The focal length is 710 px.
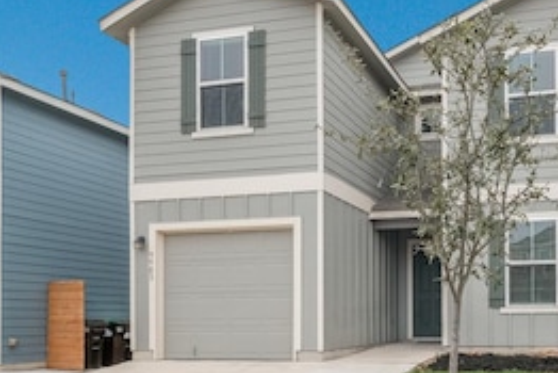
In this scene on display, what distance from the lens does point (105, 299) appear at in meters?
16.3

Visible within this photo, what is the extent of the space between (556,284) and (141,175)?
6.99 metres

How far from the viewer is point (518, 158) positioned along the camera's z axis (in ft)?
13.6

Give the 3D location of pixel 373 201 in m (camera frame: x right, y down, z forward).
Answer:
(1.81, 0.28, 13.40)

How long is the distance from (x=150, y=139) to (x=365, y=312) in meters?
4.72

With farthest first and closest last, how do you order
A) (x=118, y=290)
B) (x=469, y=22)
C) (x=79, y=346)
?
(x=118, y=290)
(x=79, y=346)
(x=469, y=22)

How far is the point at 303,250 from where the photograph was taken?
1111 cm

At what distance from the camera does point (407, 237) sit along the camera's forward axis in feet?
48.0

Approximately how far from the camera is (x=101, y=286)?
1606cm

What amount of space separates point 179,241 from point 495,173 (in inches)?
338

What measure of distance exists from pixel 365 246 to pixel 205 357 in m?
3.23

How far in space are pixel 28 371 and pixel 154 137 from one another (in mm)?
4538

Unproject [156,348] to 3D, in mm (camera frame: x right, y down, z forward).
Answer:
(-1852, 2536, 12130)

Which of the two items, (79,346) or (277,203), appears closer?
(277,203)

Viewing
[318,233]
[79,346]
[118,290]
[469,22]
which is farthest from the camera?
[118,290]

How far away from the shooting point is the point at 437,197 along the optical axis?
4219 mm

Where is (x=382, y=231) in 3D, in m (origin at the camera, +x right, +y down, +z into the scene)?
(2.02, 0.86, 13.70)

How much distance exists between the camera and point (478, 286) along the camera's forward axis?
38.4ft

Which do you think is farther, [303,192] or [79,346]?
[79,346]

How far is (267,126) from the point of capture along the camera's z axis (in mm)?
11455

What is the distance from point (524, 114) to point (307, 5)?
24.8 ft

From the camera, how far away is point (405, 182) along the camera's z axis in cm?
433

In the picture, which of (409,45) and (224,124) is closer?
(224,124)
